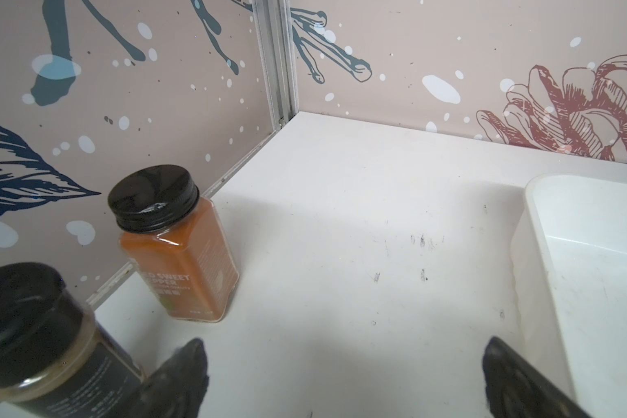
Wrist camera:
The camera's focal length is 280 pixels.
<question>Given the fingertips' 6 in straight-line range, does the orange-filled jar at x=172, y=241 lie out of range?
1) Yes
2) No</question>
<answer>2</answer>
<question>Choose right or left: which side of the gripper is the dark-labelled jar at x=36, y=356 on in the image?
1) left
2) right</question>
<answer>1</answer>
<question>Which way in the image, up or down, should the robot move the orange-filled jar at x=172, y=241 to put it at the dark-labelled jar at x=36, y=356?
1) down
2) up</question>
<answer>1</answer>
